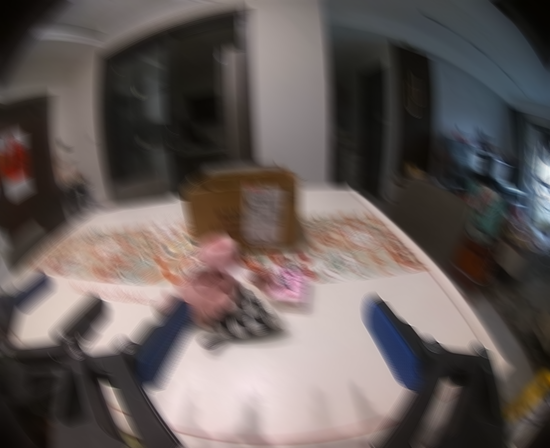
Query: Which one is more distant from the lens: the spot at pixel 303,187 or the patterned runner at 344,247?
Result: The spot at pixel 303,187
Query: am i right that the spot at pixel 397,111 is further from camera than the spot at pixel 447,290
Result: Yep
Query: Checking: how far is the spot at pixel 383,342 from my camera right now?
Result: Around 8.3 centimeters
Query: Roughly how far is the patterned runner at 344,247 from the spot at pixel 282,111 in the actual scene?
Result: Around 134.0 centimeters
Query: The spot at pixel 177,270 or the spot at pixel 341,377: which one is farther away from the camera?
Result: The spot at pixel 177,270
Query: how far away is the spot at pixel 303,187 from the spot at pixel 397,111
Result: Around 170.0 centimeters
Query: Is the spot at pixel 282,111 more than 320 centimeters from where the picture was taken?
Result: Nope
